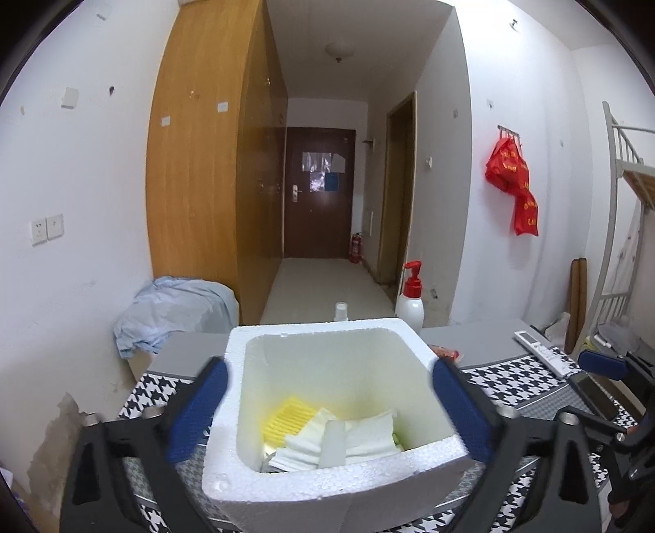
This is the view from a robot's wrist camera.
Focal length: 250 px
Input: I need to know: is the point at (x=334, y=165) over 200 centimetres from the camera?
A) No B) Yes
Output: B
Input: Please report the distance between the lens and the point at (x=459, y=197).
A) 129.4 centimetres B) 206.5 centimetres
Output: A
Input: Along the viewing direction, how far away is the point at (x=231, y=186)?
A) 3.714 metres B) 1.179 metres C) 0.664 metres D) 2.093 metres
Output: B
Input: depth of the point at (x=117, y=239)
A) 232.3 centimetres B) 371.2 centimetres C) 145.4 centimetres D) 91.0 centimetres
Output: D
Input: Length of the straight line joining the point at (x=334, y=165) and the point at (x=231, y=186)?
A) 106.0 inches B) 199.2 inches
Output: A
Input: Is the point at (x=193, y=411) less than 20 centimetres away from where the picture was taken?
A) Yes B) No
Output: A
